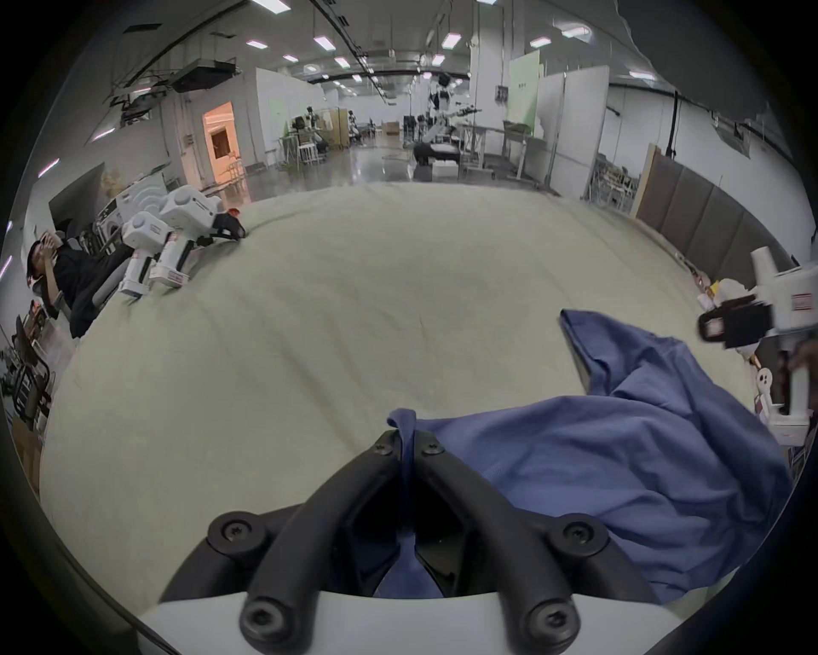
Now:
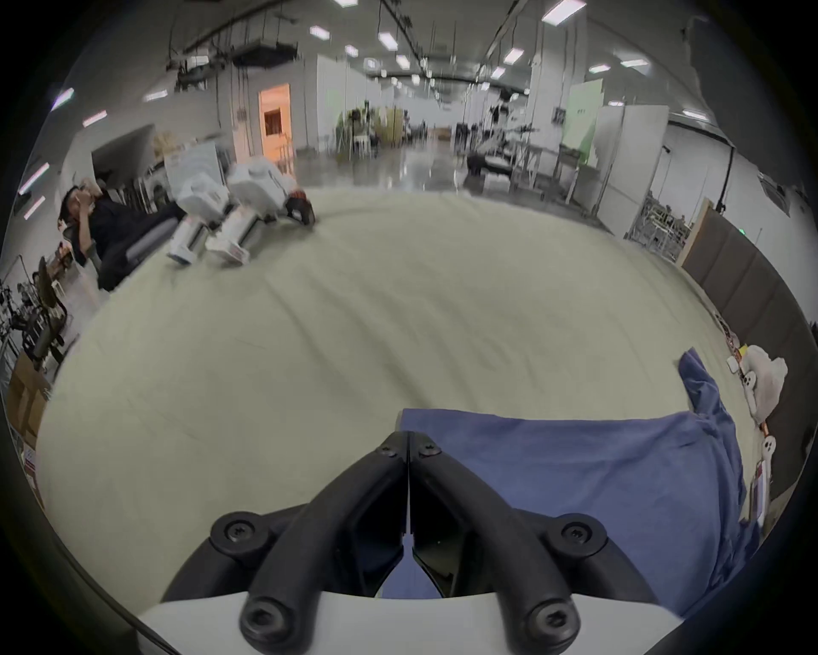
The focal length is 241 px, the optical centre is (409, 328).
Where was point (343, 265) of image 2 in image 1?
[260, 270]
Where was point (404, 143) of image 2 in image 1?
[352, 143]
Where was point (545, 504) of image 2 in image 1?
hidden
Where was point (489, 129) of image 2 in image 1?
[432, 117]
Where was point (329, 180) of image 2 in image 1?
[282, 192]
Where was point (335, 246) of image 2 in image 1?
[257, 254]
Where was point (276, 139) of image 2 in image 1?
[225, 159]
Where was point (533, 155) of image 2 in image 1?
[478, 136]
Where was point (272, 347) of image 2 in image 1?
[197, 353]
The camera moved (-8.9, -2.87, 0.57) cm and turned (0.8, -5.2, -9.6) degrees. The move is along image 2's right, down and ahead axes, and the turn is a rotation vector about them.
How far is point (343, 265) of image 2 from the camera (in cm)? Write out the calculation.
In image 1: (260, 270)
Lens distortion: too large to triangulate
Depth by eye ~ 34.8 cm
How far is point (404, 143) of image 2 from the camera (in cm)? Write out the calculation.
In image 1: (352, 143)
Lens distortion: too large to triangulate
Depth by eye ~ 494.1 cm
